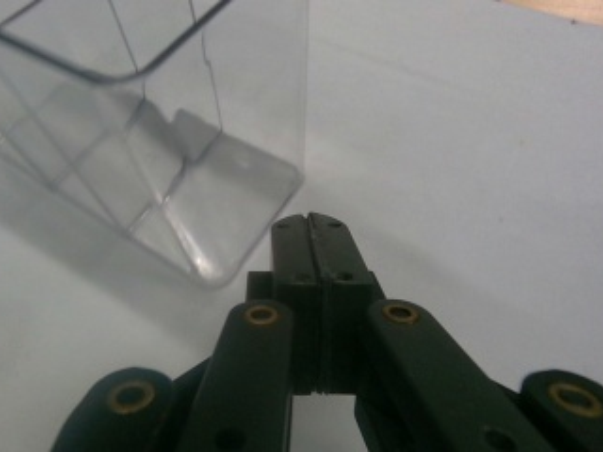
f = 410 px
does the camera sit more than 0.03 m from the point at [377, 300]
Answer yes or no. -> Yes
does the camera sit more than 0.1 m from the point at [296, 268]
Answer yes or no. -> No
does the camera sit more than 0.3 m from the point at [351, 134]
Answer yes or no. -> No
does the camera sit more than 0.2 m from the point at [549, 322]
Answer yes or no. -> No
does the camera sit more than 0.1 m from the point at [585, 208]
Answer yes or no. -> Yes
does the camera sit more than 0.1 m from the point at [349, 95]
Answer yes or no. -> Yes
